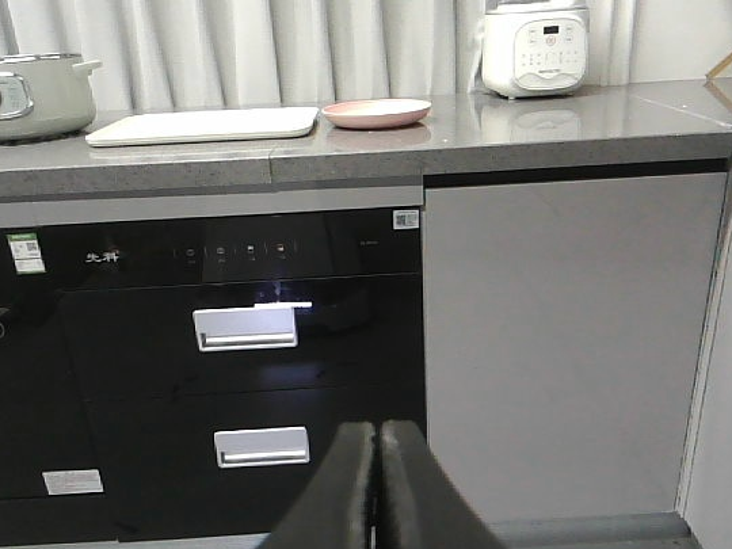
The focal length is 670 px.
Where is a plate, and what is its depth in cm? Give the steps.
Position in the image: (381, 115)
Endpoints: (326, 117), (427, 111)
Size in the image = sqrt((427 - 326)^2 + (117 - 111)^2) = 101 px
True size ≈ 17.5 cm
Depth = focal length * true size / size in the image = 670 * 17.5 / 101 = 116.1 cm
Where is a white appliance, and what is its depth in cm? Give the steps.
Position in the image: (534, 46)
Endpoints: (483, 48), (587, 48)
Size in the image = 587 - 483 = 104 px
True size ≈ 21.5 cm
Depth = focal length * true size / size in the image = 670 * 21.5 / 104 = 138.5 cm
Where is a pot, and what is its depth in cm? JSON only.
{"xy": [16, 95], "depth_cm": 114.1}
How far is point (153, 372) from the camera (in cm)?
115.1
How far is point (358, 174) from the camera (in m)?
1.002
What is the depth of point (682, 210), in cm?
104.1
